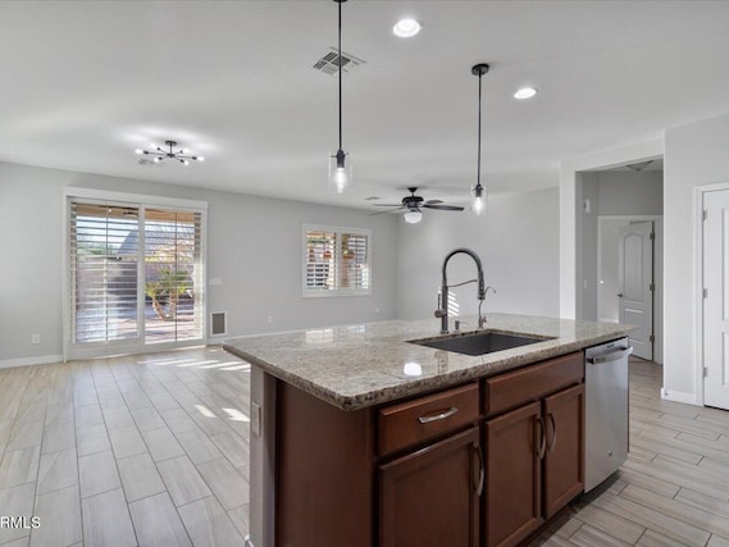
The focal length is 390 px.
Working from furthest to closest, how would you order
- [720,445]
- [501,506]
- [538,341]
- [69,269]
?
[69,269]
[720,445]
[538,341]
[501,506]

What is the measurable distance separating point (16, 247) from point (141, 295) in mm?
1554

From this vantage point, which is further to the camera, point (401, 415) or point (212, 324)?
point (212, 324)

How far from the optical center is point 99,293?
5.38 meters

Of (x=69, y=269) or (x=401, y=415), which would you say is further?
(x=69, y=269)

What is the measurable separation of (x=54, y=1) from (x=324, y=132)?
224 centimetres

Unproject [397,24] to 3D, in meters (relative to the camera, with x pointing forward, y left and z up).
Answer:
(2.12, -0.18, 1.36)

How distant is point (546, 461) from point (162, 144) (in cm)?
446

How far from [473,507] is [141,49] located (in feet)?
9.89

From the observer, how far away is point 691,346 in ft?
12.2

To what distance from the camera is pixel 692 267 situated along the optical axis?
3677 millimetres

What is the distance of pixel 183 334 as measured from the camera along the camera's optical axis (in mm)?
6113

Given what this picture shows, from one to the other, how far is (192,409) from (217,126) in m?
2.64

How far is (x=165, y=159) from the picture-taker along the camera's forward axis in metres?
4.72

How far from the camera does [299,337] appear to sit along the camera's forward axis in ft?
6.50

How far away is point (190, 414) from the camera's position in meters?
3.35

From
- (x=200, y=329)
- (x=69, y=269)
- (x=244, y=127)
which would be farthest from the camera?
(x=200, y=329)

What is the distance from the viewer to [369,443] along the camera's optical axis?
3.75ft

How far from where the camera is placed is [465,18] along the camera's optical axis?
207cm

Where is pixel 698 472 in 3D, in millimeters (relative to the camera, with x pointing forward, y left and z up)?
(2461, -2089, -1243)

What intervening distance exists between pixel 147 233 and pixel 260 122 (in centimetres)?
329

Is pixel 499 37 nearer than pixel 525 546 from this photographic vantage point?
No

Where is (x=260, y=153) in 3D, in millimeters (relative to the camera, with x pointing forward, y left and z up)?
(4505, 1220, 1410)
